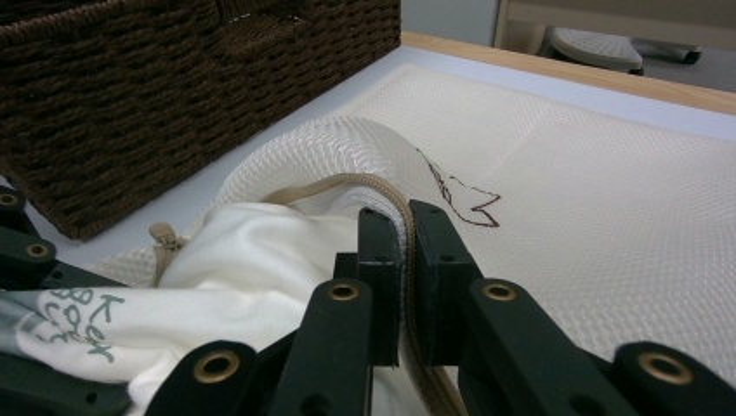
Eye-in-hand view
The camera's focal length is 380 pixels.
**I'd like the distance from the camera to the spot at 98,189. Measure in mm.**
Around 235 millimeters.

**I'd like the distance from the camera to the spot at 320,94. Measure in mm.**
Around 361 millimeters.

**I'd like the distance from the camera to the spot at 322,311. Measure in mm.**
Around 65 millimeters.

**I'd like the distance from the camera to the spot at 509,255. Measure in mm.**
Around 204 millimeters.

